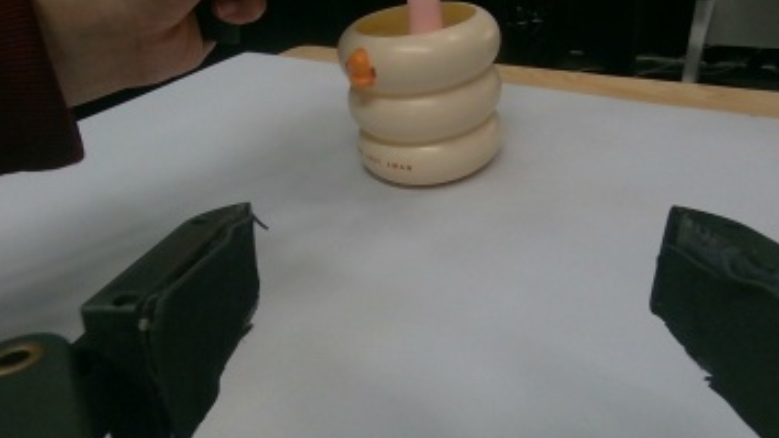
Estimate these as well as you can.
The physical width of the cream ribbed round container comes out to 96mm.
